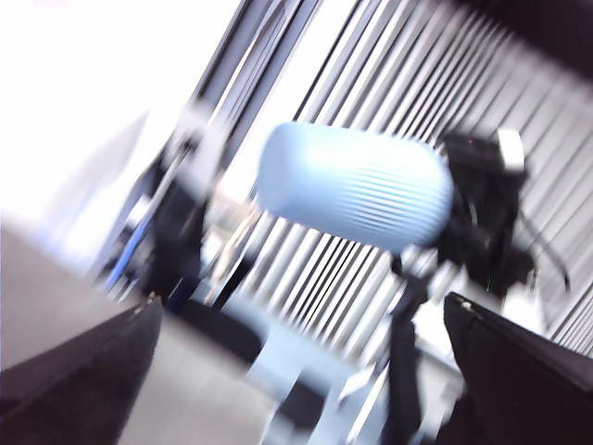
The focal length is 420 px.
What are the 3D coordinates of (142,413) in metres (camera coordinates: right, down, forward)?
(-0.269, 0.318, 0.705)

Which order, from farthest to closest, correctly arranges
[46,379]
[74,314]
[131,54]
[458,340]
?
1. [131,54]
2. [74,314]
3. [458,340]
4. [46,379]

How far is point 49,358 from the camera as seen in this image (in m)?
0.09

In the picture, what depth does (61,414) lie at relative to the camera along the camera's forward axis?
0.09 metres

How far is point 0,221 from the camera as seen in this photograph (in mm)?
989

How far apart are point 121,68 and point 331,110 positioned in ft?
4.00

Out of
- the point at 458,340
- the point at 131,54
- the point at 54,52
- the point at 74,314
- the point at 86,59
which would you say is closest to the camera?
the point at 458,340

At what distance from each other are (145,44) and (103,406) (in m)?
1.26

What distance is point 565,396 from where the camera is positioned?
0.269 ft

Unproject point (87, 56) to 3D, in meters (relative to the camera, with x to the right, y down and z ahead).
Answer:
(-0.521, -0.403, 1.020)

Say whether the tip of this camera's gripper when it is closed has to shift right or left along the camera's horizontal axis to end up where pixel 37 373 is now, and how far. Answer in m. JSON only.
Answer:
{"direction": "left", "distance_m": 0.054}

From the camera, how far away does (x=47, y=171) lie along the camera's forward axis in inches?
42.63

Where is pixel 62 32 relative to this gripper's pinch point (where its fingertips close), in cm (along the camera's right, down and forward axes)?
(-53.3, -44.8, 80.1)

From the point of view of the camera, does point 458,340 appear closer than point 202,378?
Yes

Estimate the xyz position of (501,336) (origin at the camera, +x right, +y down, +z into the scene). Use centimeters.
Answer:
(4.8, 2.7, 10.2)

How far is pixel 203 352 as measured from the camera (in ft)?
3.17

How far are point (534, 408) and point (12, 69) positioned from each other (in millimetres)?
1060

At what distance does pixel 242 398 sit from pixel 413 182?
75.0cm

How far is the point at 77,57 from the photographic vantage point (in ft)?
3.27

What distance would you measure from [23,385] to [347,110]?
7.154 feet

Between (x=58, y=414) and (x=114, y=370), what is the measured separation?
0.02 m

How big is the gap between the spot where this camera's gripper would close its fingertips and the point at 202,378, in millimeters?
831

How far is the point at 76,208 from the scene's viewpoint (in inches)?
50.05

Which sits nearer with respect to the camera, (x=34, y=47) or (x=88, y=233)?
(x=34, y=47)

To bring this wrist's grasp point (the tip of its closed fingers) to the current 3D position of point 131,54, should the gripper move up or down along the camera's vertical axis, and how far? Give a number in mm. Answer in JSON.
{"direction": "up", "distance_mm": 486}

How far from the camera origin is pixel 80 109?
1.08 m

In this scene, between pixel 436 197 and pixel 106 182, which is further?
pixel 106 182
